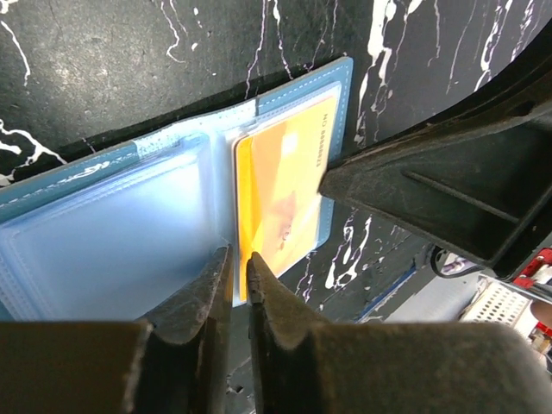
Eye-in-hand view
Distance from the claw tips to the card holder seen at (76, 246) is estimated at 6 centimetres.
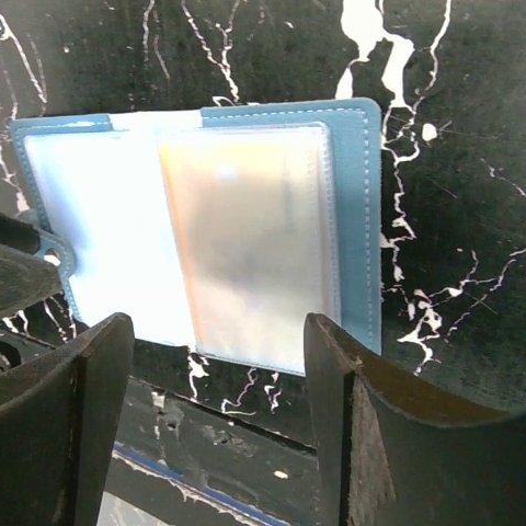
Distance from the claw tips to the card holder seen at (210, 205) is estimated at 5 centimetres.
